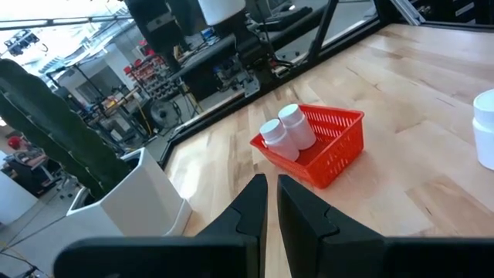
Q: If the gripper moved left, as seen from its wrist camera, would that carry it toward the round cap at pixel [290, 115]?
A: no
Q: If this image were rotated 180 degrees, which side of the round cap at pixel [290, 115] would the gripper be on, left or right?
A: right
